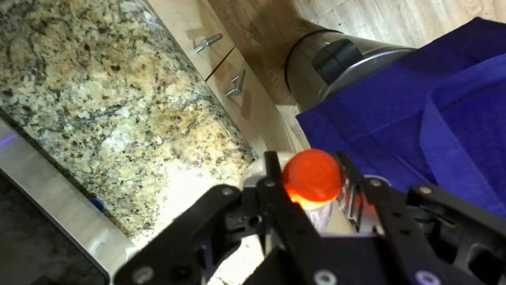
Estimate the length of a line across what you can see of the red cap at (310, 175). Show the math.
True size ≈ 3.0 cm
Edge pixels: (299, 152), (325, 203)
Size in the image = √((325 − 299)² + (203 − 152)²) = 57 px
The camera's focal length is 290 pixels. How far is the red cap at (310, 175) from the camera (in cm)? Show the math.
Distance from the camera = focal length × true size ÷ size in the image = 290 × 3.0 ÷ 57 = 15.3 cm
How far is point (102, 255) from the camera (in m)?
0.31
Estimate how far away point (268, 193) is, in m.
0.12
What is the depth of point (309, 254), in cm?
7.7
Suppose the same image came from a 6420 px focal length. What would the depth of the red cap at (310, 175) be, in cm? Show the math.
Distance from the camera = focal length × true size ÷ size in the image = 6420 × 3.0 ÷ 57 = 337.9 cm
